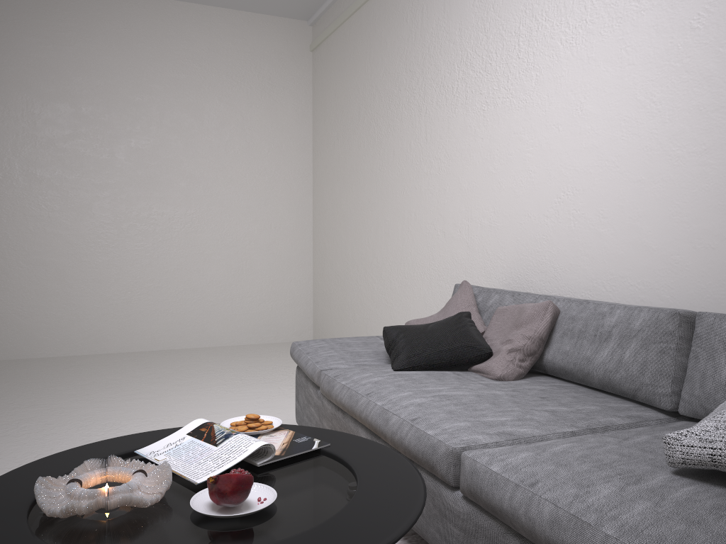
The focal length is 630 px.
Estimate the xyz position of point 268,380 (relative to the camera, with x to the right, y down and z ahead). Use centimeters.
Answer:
(-86, 77, 449)

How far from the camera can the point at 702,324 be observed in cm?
193

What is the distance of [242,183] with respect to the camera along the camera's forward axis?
239 inches

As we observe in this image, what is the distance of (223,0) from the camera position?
5749mm

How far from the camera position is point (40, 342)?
213 inches

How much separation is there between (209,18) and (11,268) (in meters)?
2.84

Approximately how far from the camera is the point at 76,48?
5428 millimetres

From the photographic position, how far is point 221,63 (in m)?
5.94

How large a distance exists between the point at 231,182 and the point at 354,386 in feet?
13.6

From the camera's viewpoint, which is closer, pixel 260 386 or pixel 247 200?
pixel 260 386

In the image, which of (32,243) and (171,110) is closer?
(32,243)

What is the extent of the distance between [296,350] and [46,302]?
3.55 metres

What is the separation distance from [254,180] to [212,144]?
1.70ft

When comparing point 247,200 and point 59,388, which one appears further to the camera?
point 247,200

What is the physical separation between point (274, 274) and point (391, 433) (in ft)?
14.7

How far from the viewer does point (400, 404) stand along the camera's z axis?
6.69 feet

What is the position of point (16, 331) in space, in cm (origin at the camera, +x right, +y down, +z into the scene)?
(-315, 50, 532)

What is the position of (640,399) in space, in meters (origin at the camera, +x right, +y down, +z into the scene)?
(0.83, 0.42, 2.05)

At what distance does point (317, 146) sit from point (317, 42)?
0.98 meters

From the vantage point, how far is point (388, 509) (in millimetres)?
1203

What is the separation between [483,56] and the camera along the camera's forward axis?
353cm

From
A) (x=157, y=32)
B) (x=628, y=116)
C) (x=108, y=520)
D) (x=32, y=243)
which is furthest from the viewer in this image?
(x=157, y=32)

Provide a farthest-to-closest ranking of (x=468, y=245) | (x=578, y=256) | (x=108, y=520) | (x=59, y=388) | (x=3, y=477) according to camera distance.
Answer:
(x=59, y=388) > (x=468, y=245) > (x=578, y=256) > (x=3, y=477) > (x=108, y=520)
